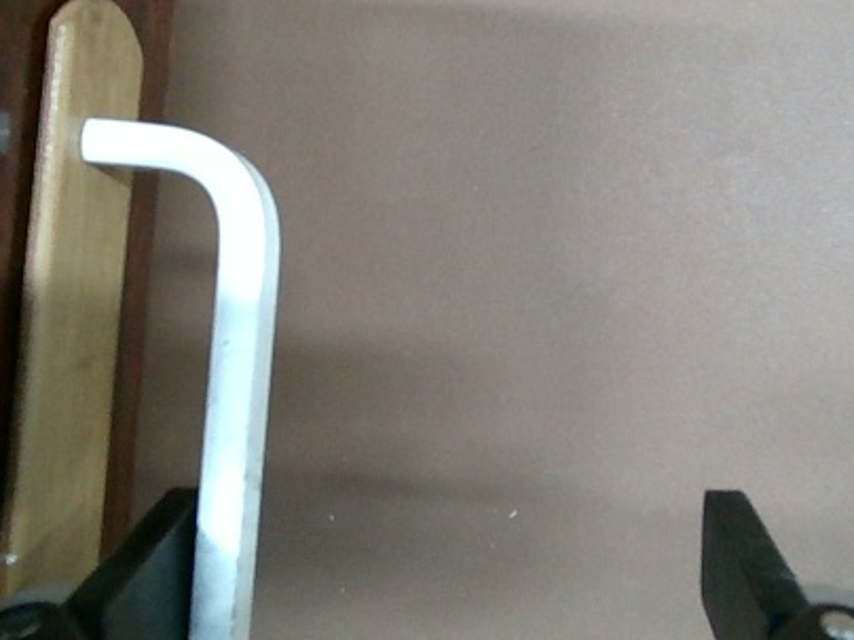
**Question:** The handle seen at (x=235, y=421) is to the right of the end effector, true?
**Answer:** No.

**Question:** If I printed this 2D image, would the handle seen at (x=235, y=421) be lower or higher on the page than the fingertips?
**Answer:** Higher.

